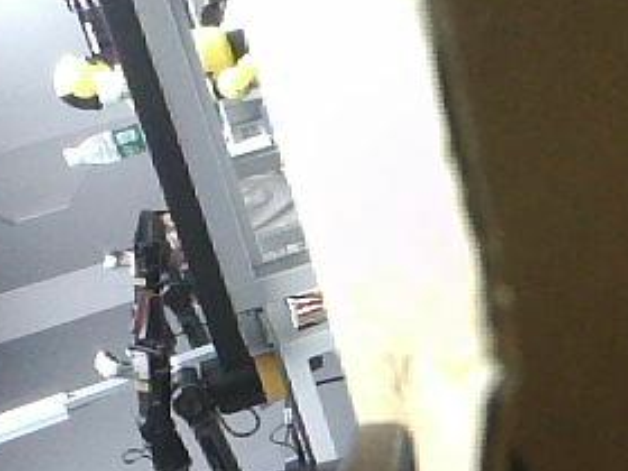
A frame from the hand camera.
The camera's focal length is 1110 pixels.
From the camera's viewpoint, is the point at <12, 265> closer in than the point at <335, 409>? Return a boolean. False
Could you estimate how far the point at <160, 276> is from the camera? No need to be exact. Around 2.6 meters
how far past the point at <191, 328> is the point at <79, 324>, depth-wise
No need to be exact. Around 4.2 meters
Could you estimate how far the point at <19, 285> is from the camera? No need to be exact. Around 6.5 meters
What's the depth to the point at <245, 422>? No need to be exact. Around 2.3 meters
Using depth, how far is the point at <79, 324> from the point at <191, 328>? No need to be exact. Around 4.3 meters
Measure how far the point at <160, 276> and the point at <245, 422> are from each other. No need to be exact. Around 0.4 meters
